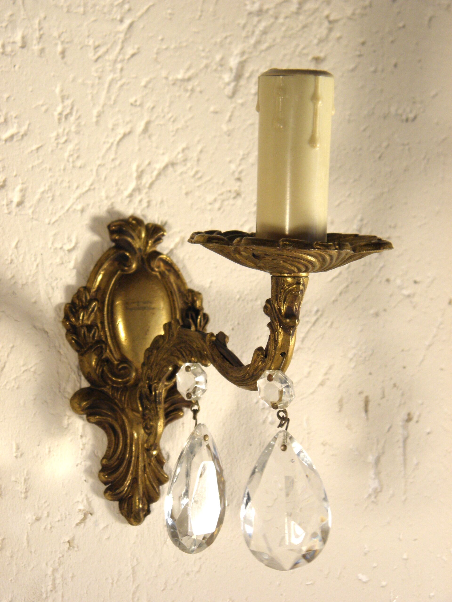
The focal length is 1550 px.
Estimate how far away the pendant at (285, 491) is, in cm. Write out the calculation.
Opposite edges: (277, 432), (310, 562)
Actual size ≈ 4.7 cm
Size in pixels = √((310 - 277)² + (562 - 432)²) = 134 px
Distance from the camera = focal length × actual size / size in pixels = 1550 × 4.7 / 134 = 54.4 cm
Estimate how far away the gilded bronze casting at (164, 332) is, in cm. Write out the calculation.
Opposite edges: (387, 241), (124, 518)
Actual size ≈ 13.8 cm
Size in pixels = √((387 - 124)² + (518 - 241)²) = 382 px
Distance from the camera = focal length × actual size / size in pixels = 1550 × 13.8 / 382 = 56.0 cm
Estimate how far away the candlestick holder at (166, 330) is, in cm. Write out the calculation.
Opposite edges: (391, 243), (126, 520)
Actual size ≈ 13.8 cm
Size in pixels = √((391 - 126)² + (520 - 243)²) = 383 px
Distance from the camera = focal length × actual size / size in pixels = 1550 × 13.8 / 383 = 55.8 cm
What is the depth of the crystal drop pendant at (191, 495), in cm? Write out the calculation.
Opposite edges: (198, 423), (198, 552)
Actual size ≈ 4.9 cm
Size in pixels = 552 - 423 = 129 px
Distance from the camera = focal length × actual size / size in pixels = 1550 × 4.9 / 129 = 58.9 cm
